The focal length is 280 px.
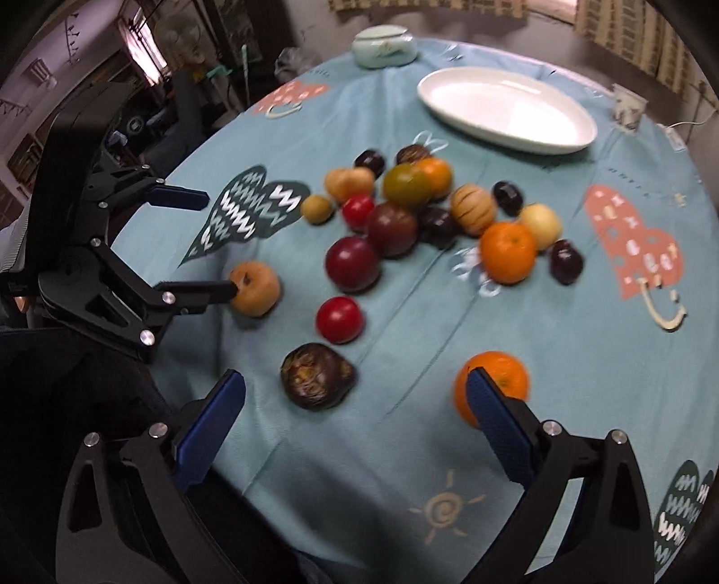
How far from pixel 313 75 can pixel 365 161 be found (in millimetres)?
396

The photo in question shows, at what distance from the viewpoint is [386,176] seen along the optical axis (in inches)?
8.05

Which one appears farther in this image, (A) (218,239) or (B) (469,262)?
(A) (218,239)

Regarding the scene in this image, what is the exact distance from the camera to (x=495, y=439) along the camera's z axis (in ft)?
0.266

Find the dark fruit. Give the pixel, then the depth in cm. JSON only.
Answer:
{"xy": [317, 378], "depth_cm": 16.0}

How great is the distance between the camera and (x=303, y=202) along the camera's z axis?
0.243 metres

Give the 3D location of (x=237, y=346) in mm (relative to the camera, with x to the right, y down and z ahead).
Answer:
(-95, 42, 206)

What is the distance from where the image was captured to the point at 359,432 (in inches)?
6.32

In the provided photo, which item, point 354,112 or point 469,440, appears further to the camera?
point 354,112

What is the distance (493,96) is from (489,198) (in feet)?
0.928

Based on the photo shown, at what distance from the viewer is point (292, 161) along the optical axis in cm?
30.5

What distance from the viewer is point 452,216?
19.9 centimetres

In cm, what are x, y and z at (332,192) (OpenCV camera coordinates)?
(-2.0, -8.9, 23.0)

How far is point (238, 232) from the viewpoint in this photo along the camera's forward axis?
0.265 m

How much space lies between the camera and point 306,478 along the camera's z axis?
15.0 centimetres

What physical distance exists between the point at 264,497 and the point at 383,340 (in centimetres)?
14.3

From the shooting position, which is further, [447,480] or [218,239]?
[218,239]

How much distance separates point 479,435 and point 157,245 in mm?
410
